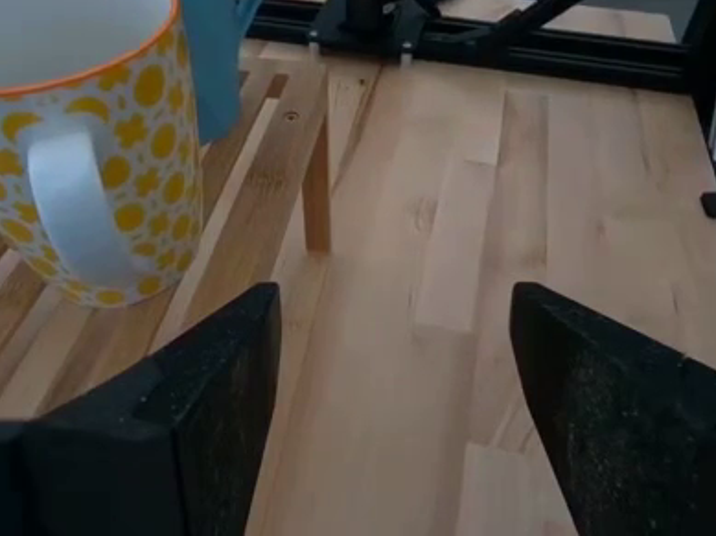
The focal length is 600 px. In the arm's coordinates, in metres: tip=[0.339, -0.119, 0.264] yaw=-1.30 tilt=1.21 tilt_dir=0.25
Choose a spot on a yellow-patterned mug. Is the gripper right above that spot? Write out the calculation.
Yellow-patterned mug: at (52, 113)
Where the gripper would land: below the picture
Error right in the picture: about -0.087 m
Error up in the picture: about 0.060 m
Picture right, in the arm's axes = (cos(yaw), sin(yaw)) = (cos(-1.30), sin(-1.30)) = (0.267, -0.964)
Picture up, in the arm's axes = (-sin(yaw), cos(yaw)) = (0.964, 0.267)
Move = error right * picture right + error up * picture up = -0.087 * (0.267, -0.964) + 0.060 * (0.964, 0.267) = (0.035, 0.100) m
Target = tip + move = (0.339, -0.119) + (0.035, 0.100) = (0.374, -0.019) m
Distance to move = sqrt(0.035^2 + 0.100^2) = 0.106 m
Lined up (within 0.02 m)? 0.106 >= 0.02, so no
